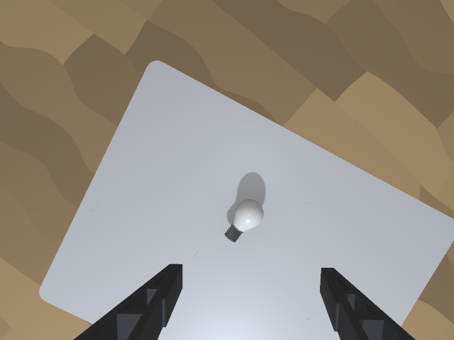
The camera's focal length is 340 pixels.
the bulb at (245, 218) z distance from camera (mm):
314
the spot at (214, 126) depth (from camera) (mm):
334
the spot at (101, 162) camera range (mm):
346
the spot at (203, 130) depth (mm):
335
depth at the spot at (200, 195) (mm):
343
